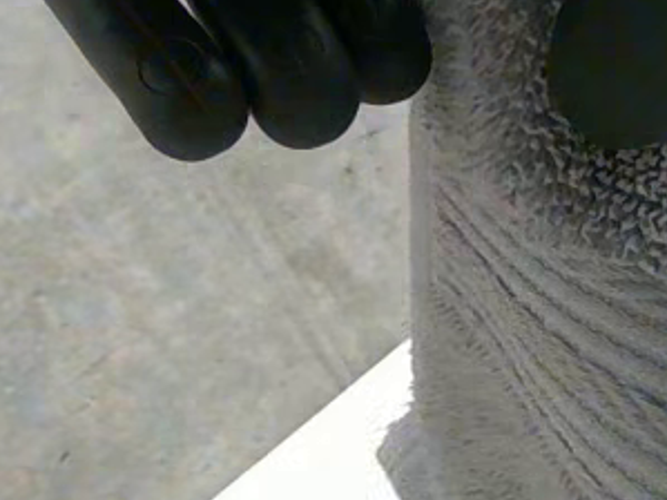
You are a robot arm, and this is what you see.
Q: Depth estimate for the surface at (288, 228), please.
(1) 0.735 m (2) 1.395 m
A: 1
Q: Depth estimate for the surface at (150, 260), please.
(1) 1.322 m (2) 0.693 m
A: 2
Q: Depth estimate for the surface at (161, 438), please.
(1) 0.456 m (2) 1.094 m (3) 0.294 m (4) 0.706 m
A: 4
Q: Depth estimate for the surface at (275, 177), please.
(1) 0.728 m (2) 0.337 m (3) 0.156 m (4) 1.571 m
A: 1
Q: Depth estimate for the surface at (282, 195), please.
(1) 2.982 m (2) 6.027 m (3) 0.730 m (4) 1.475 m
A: 3
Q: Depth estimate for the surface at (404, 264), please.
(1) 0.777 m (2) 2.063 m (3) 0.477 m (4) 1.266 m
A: 1
